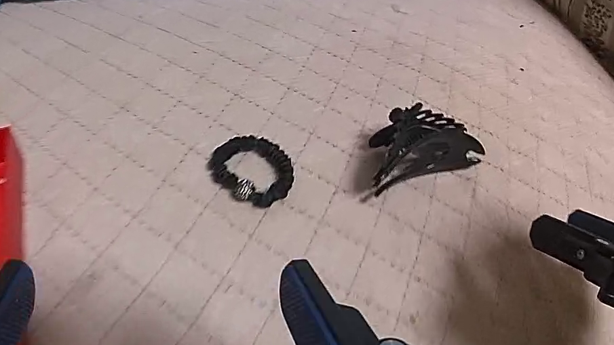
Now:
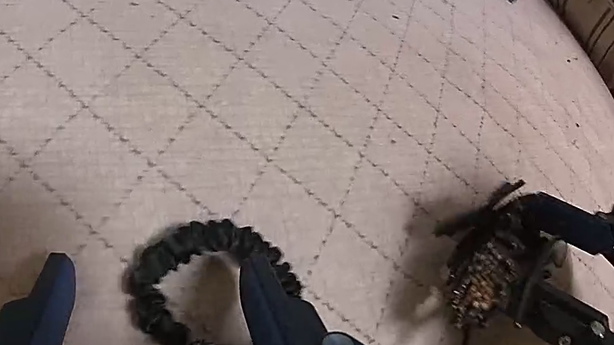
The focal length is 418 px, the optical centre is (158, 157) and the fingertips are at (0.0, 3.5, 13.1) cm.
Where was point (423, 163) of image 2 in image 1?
[368, 106]
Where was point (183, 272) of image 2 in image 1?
[235, 161]
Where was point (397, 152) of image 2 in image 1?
[349, 102]
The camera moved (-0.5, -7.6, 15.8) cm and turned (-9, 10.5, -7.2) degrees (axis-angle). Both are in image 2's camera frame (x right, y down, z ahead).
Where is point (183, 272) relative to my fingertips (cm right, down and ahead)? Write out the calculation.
Same point in image 1: (235, 161)
Lens distortion: small
Corrected for the turn = (235, 161) rotated by (9, -10.5, 7.2) degrees = (161, 100)
Parallax in y = 100 − 272 = -172 px
Pixels from centre = 100 − 157 = -57 px
Depth = (focal length × move down − pixels from centre × move ahead) ÷ parallax = (418 × (-7.6) − (-57) × 15.8) ÷ (-172) = (-3176.8 − (-900.6)) ÷ (-172) = -2276.2 ÷ (-172) = 13.2 cm
Right of the camera = (x − centre x) × depth ÷ focal length = (183 − 158) × 13.2 ÷ 418 = 0.8 cm
Down from the camera = (y − centre y) × depth ÷ focal length = (272 − 157) × 13.2 ÷ 418 = 3.6 cm
Offset = (right, down, depth) − fingertips = (0.8, 3.6, 13.2) − (0.0, 3.5, 13.1) = (0.8, 0.1, 0.1) cm
Is that point where the fingertips would close? yes
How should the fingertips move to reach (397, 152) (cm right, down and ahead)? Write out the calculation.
Same point in image 1: (349, 102)
Lens distortion: noticeable, but triangulation still works here
Corrected for the turn = (349, 102) rotated by (9, -10.5, 7.2) degrees = (276, 58)
Parallax in x = 276 − 397 = -121 px
Pixels from centre = 276 − 158 = 118 px
Depth = (focal length × move right − pixels from centre × move ahead) ÷ parallax = (418 × (-0.5) − 118 × 15.8) ÷ (-121) = (-209 − 1864.4) ÷ (-121) = -2073.4 ÷ (-121) = 17.1 cm
Right of the camera ≈ 11.1 cm
Down from the camera ≈ -0.2 cm
Offset = (right, down, depth) − fingertips = (11.1, -0.2, 17.1) − (0.0, 3.5, 13.1) = (11.1, -3.7, 4.0) cm
Is that point where the fingertips would close? no
